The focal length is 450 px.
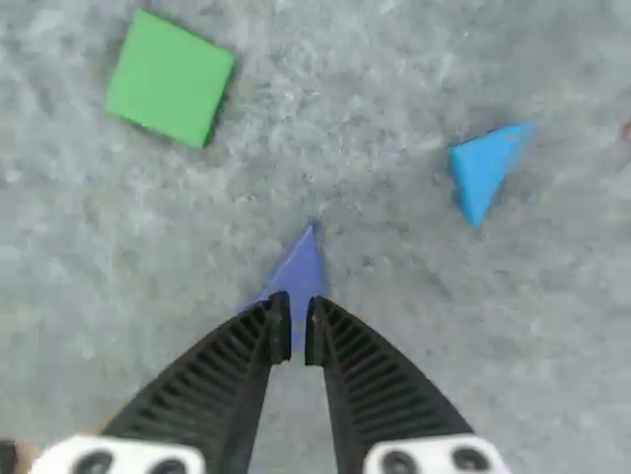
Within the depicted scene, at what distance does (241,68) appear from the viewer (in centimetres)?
16.9

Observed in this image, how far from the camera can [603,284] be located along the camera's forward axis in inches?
8.79

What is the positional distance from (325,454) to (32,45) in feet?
0.677

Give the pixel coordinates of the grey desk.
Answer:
[90, 257]

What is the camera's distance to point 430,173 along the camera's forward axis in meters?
0.192

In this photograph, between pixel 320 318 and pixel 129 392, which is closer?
pixel 320 318

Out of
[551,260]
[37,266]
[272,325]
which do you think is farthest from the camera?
[551,260]

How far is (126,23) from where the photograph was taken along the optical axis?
6.21 inches

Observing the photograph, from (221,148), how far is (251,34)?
4.4cm

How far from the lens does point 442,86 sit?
185mm

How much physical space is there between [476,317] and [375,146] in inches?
3.78

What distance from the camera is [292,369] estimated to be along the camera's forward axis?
199 millimetres

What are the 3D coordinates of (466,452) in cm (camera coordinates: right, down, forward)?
(2.6, 3.7, 7.5)

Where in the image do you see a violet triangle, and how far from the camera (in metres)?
(303, 265), 0.185 metres

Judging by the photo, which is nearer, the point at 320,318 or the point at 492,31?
the point at 320,318

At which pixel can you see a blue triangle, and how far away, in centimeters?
(485,168), 18.6 centimeters

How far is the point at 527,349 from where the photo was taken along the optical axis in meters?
0.223

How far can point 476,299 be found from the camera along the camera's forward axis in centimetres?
21.1

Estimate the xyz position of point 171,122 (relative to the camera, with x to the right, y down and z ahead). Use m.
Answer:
(-0.050, -0.039, 0.160)

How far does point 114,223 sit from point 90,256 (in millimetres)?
16

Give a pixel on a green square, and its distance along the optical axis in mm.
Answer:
(170,78), 157 mm
